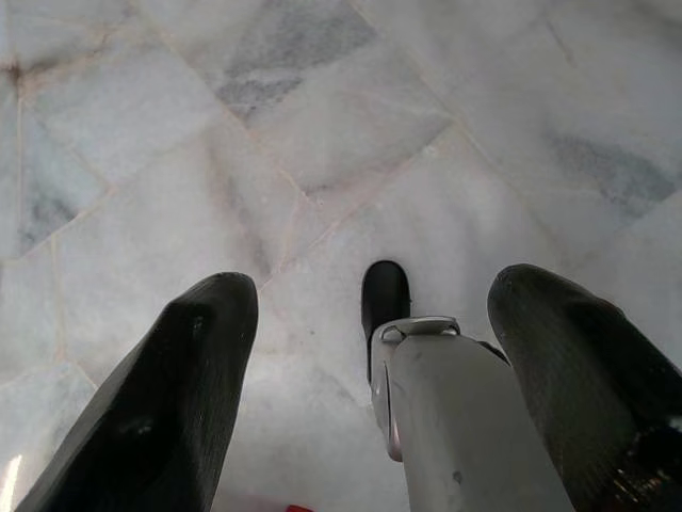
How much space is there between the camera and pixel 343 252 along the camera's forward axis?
0.658 meters

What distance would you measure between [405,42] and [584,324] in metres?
0.675

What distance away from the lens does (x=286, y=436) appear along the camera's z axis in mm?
658

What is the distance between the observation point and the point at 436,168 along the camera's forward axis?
65.1cm

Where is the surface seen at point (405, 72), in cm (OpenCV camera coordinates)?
(9.1, -27.7, 65.5)

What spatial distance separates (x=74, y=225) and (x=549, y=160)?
74.8 cm

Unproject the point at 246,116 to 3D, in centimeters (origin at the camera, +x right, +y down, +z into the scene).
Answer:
(-15.3, -21.4, 67.1)

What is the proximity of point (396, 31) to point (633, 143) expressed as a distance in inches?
15.34

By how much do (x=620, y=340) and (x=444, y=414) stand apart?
0.120 m

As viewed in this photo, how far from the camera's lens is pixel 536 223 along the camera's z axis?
64.1 centimetres

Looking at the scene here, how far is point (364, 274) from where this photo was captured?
0.655m

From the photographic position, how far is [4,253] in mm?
701

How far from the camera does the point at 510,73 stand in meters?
0.644

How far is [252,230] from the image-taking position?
0.668 m

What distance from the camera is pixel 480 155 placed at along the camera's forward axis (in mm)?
646

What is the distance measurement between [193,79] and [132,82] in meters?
0.101

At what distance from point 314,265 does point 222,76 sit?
0.330 metres

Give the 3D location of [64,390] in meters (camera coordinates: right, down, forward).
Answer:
(-0.451, 0.219, 0.689)
